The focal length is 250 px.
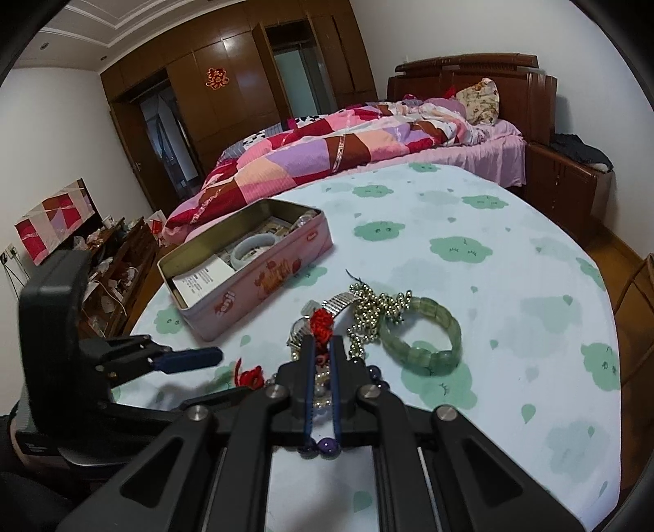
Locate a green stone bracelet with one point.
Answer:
(425, 340)

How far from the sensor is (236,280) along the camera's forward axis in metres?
0.237

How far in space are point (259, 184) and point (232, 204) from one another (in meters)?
0.133

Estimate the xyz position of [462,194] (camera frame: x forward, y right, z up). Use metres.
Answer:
(0.319, 0.216, 0.129)

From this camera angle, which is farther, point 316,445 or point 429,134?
point 429,134

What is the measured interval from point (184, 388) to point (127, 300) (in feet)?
5.905

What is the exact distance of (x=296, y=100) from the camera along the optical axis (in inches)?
128.20

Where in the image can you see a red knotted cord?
(321, 320)

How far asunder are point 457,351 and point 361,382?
109 mm

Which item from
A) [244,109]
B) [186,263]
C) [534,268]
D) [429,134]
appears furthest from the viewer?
[244,109]

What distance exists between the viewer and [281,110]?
2704 millimetres

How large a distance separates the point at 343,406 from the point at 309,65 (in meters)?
4.269

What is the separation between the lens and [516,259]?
0.661 feet

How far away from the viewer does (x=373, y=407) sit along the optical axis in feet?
0.226

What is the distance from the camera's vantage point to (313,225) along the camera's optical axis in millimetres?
285

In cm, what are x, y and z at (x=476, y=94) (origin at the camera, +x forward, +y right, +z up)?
(108.1, 105.6, 123.9)

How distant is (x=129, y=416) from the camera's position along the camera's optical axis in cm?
9.4

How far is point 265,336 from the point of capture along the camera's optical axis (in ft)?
0.752

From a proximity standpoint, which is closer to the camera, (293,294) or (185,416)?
(185,416)
